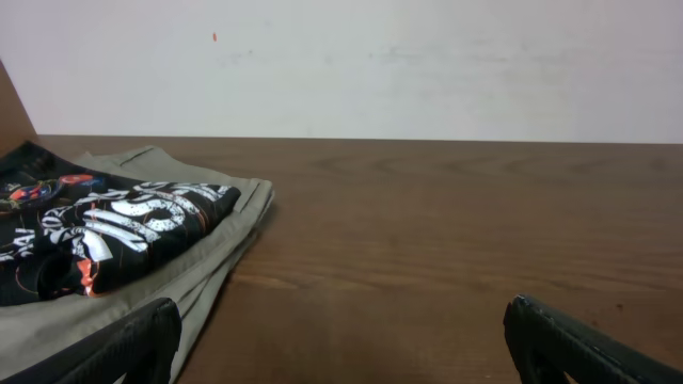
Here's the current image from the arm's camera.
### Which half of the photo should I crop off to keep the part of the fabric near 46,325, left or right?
right

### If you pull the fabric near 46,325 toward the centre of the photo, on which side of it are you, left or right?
right

